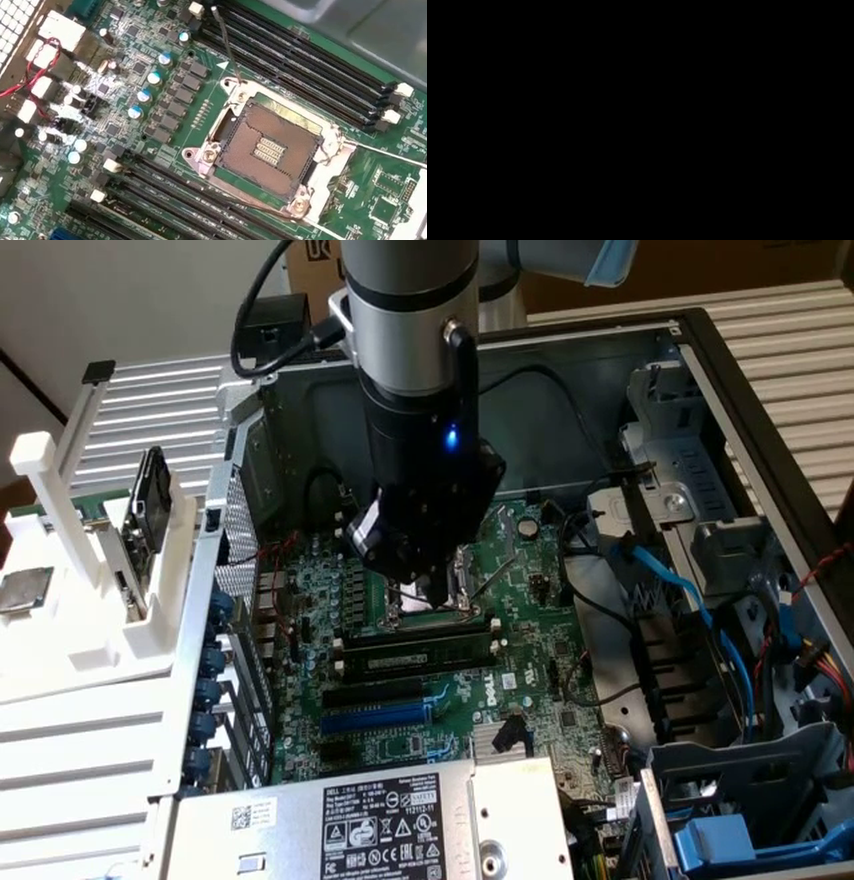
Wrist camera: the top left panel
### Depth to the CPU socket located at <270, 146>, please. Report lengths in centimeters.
23 cm

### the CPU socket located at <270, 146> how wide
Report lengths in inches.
3 in

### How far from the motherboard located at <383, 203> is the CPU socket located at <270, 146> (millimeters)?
90 mm

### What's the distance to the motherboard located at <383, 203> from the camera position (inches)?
9 in

